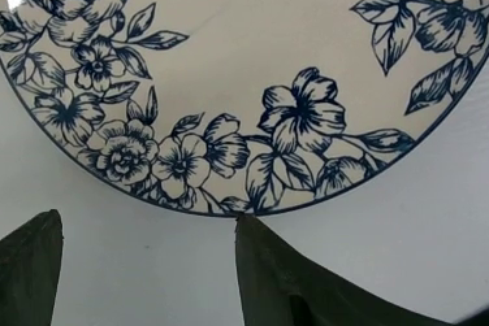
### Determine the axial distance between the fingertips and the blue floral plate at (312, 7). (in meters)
About 0.103 meters.

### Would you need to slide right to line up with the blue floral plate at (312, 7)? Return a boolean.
true

